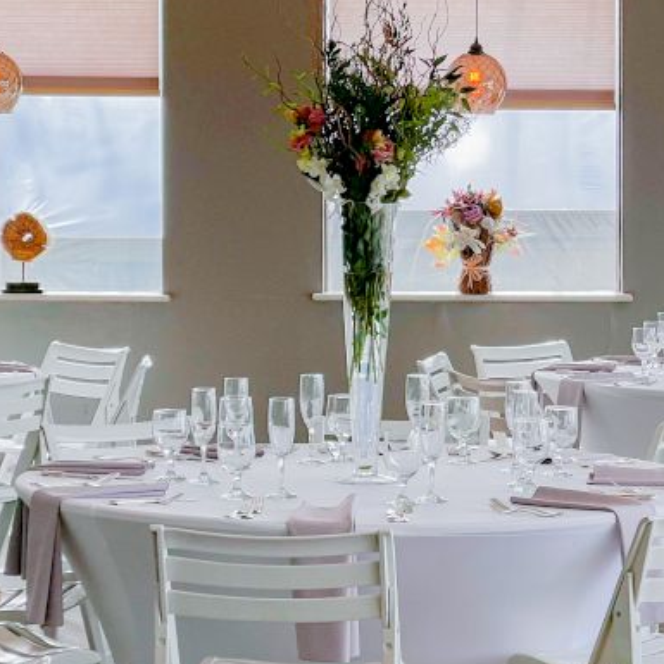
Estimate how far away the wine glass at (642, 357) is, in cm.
652.7
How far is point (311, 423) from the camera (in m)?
4.332
